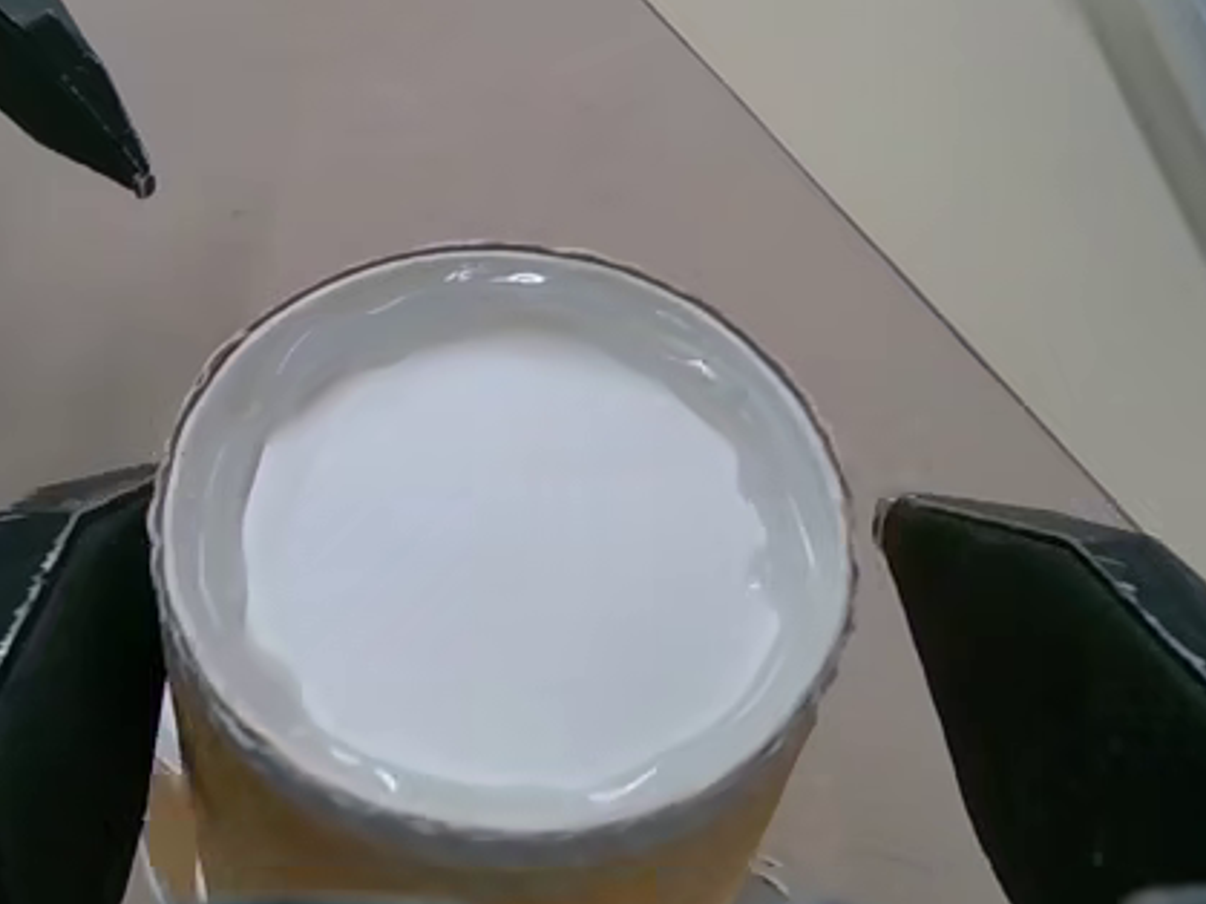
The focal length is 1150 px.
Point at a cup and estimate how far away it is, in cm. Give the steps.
Pixel: (508, 565)
Edge pixels: (157, 501), (814, 705)
Size in pixels = √((814 − 157)² + (705 − 501)²) = 688 px
Real size ≈ 4.8 cm
Depth = focal length × real size ÷ size in pixels = 1150 × 4.8 ÷ 688 = 8.0 cm
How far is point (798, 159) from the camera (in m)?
0.378
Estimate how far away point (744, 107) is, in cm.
39.4
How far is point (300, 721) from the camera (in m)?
0.075
